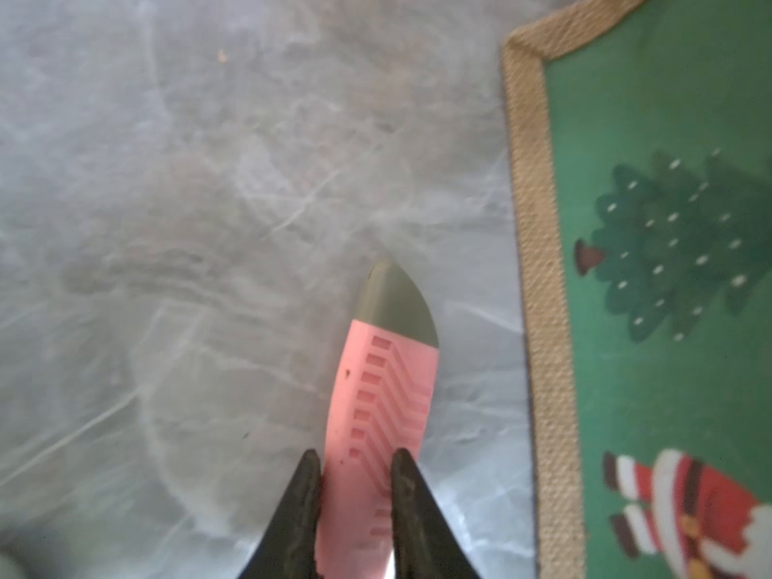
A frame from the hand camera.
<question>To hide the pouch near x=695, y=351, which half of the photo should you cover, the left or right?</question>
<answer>right</answer>
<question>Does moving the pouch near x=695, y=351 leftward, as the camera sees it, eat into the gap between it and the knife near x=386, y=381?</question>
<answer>yes</answer>
